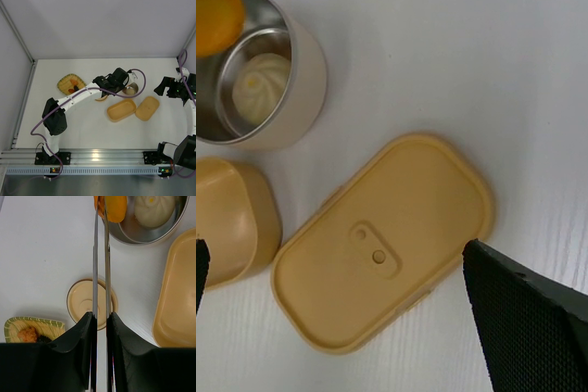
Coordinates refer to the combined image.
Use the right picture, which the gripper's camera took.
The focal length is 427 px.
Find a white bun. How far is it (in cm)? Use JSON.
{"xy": [262, 85], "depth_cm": 32.2}
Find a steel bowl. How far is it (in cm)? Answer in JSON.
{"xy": [299, 76], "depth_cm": 29.4}
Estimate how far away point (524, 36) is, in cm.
29.2
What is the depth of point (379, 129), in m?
0.33
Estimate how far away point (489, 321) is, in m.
0.12
